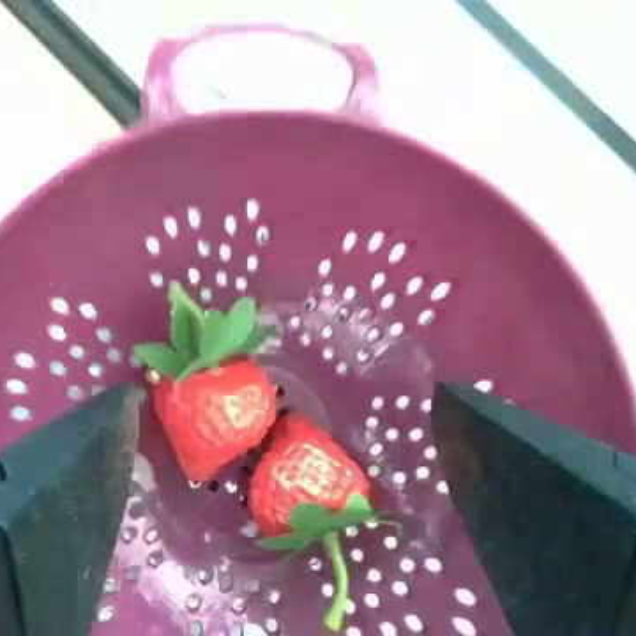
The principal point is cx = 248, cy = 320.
- How is the purple colander positioned relative to the camera? Give its x, y, z in cm, where the axes are x right, y down, z forward.
= (1.6, -2.8, 15.8)
